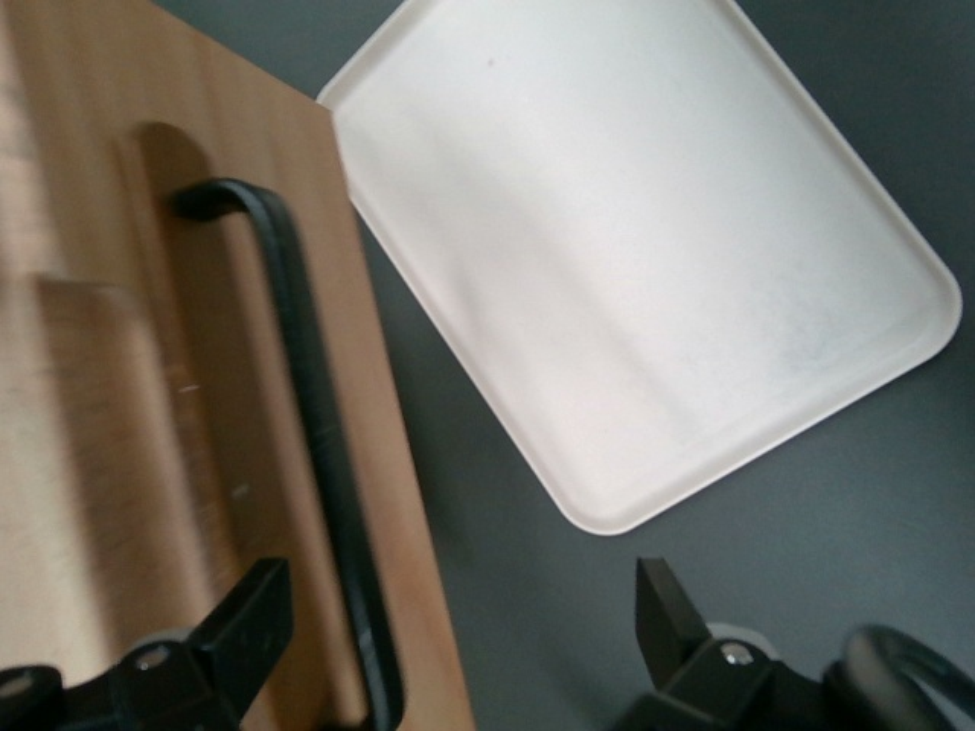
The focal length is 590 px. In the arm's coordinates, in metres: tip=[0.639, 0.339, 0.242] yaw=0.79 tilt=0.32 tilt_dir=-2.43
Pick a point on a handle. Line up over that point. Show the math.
Handle: at (314, 443)
Spot straight below the gripper: (603, 404)
Gap right in the picture ~ -0.049 m
Gap up in the picture ~ 0.029 m (measured in the arm's xy plane; from this camera angle, the point appears below the landing spot)
Picture right, in the arm's axes = (cos(yaw), sin(yaw)) = (cos(0.79), sin(0.79)) = (0.704, 0.710)
Picture up, in the arm's axes = (-sin(yaw), cos(yaw)) = (-0.710, 0.704)
Move = gap right * picture right + gap up * picture up = -0.049 * (0.704, 0.710) + 0.029 * (-0.710, 0.704) = (-0.055, -0.014) m
New position = tip + move = (0.639, 0.339) + (-0.055, -0.014) = (0.584, 0.325) m
Distance to move = sqrt((-0.055)**2 + (-0.014)**2) = 0.057 m
Lined up before the move (within 0.02 m)? 0.057 >= 0.02, so no
